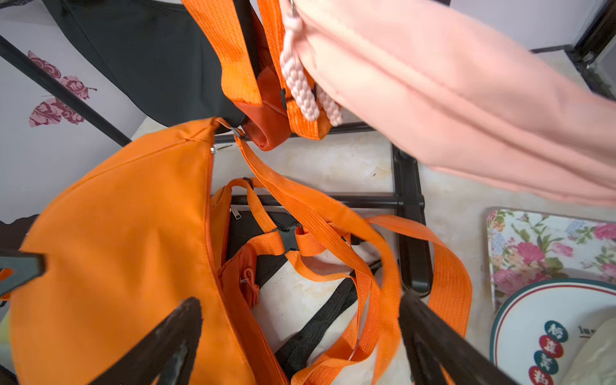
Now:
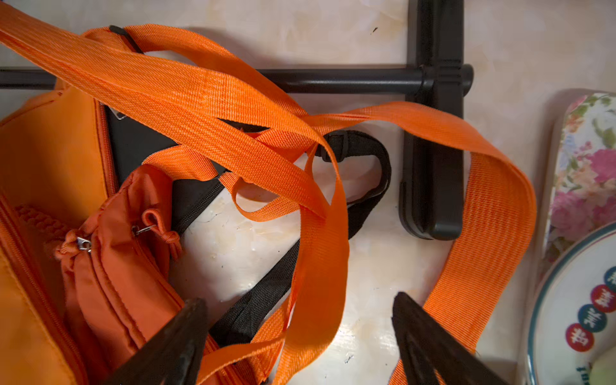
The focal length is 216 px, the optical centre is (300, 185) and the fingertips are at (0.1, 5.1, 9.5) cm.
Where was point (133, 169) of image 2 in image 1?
[241, 245]
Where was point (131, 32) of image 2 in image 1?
[251, 180]
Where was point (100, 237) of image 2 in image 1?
[223, 280]
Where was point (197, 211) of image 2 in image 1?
[270, 275]
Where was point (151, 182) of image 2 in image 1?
[250, 253]
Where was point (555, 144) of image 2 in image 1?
[486, 237]
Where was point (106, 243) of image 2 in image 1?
[226, 285]
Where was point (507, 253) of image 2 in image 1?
[461, 302]
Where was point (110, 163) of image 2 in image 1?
[226, 241]
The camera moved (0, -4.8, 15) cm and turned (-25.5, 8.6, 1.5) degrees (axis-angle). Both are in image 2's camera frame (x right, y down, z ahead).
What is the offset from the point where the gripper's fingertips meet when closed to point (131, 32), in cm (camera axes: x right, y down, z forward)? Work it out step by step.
In image 1: (251, 180)
Lens distortion: small
Corrected for the turn = (251, 180) rotated by (25.5, -8.6, -1.5) degrees = (205, 75)
Disparity in x = 205 - 131 = 74 px
Pixels from centre = 205 - 300 = -95 px
Depth = (focal length * move right - pixels from centre * move ahead) / disparity = (216 * 0 - (-95) * 15) / 74 = (0 - (-1425)) / 74 = 1425 / 74 = 19.3 cm
Right of the camera: about -15.2 cm
Down from the camera: about -12.8 cm
Offset = (right, down, depth) - fingertips = (-15.2, -12.8, 19.3) - (0.1, 5.1, 9.5) = (-15.3, -17.9, 9.8) cm
Between the fingers? no
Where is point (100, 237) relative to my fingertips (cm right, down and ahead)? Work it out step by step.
In image 1: (223, 280)
Lens distortion: small
Corrected for the turn = (223, 280) rotated by (25.5, -8.6, -1.5) degrees = (194, 183)
Disparity in x = 194 - 100 = 94 px
Pixels from centre = 194 - 300 = -106 px
Depth = (focal length * move right - pixels from centre * move ahead) / disparity = (216 * 0 - (-106) * 15) / 94 = (0 - (-1590)) / 94 = 1590 / 94 = 16.9 cm
Right of the camera: about -15.7 cm
Down from the camera: about 3.8 cm
Offset = (right, down, depth) - fingertips = (-15.7, 3.8, 16.9) - (0.1, 5.1, 9.5) = (-15.8, -1.3, 7.4) cm
Between the fingers? no
